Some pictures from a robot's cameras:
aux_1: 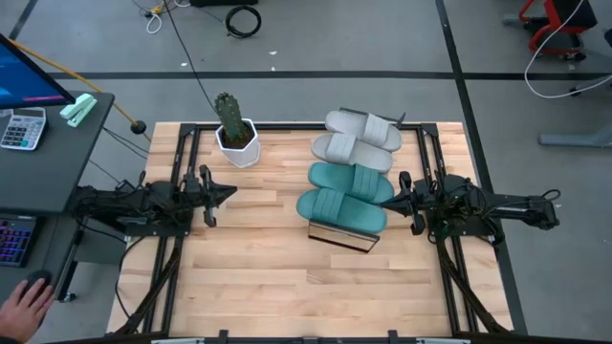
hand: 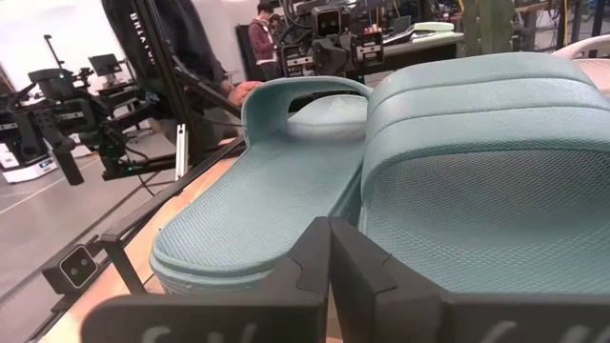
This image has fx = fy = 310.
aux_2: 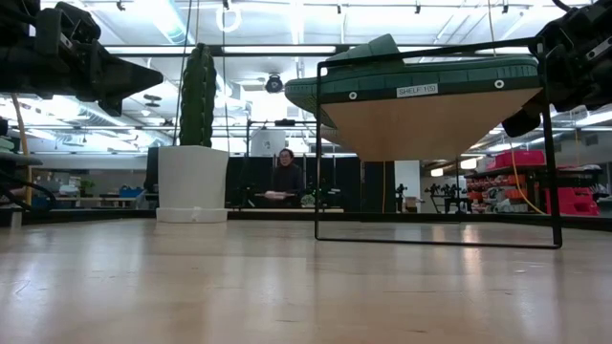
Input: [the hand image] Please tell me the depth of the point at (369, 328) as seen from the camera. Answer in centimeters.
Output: Approximately 6.4 cm
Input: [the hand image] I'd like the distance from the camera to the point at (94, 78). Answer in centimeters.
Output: Approximately 529.3 cm
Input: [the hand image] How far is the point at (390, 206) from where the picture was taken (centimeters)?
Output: Approximately 13.9 cm
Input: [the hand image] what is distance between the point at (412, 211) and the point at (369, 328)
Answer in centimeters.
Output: Approximately 8.0 cm
